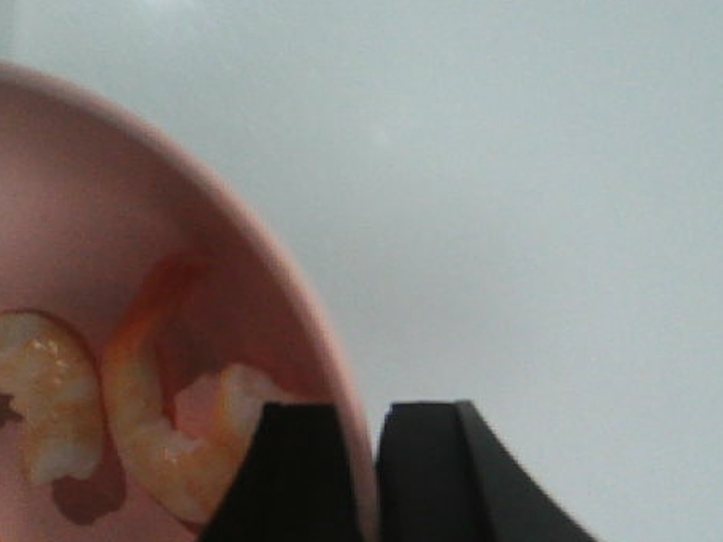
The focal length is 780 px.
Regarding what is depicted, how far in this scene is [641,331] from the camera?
0.25m

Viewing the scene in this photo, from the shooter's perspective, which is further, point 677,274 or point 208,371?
point 677,274

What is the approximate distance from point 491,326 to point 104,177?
0.14m

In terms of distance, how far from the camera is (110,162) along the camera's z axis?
0.14m

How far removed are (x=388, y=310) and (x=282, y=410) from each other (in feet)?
0.48

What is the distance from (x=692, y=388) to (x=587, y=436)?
3.7 cm

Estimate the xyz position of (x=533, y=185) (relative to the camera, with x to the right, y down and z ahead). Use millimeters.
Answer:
(57, -28, 259)

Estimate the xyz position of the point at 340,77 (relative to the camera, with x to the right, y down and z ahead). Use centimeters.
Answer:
(-0.7, -6.6, 26.3)

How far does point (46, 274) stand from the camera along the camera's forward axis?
0.529ft

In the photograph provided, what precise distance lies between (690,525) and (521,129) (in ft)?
0.44

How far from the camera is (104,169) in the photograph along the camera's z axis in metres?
0.15

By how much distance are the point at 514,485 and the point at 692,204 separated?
0.20m

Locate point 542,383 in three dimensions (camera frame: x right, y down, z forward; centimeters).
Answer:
(5.8, 3.6, 25.1)

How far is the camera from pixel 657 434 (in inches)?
9.85

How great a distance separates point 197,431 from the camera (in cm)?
16.4

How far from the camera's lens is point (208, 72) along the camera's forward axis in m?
0.26

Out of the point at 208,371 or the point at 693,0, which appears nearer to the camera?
the point at 208,371

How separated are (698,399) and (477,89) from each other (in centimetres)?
12.3

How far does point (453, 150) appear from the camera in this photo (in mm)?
260

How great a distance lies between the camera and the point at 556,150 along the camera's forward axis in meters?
0.26

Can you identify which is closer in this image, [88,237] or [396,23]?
[88,237]
